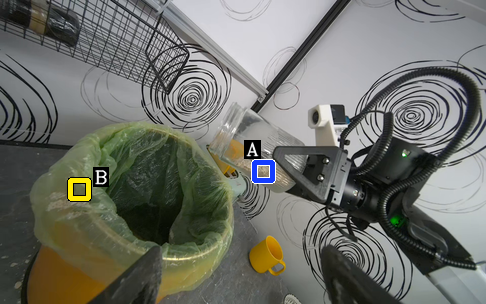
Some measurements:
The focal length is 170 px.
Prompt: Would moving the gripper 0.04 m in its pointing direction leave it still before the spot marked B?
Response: Yes

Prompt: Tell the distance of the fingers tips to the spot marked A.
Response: 0.134 m

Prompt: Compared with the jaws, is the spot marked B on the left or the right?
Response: Left

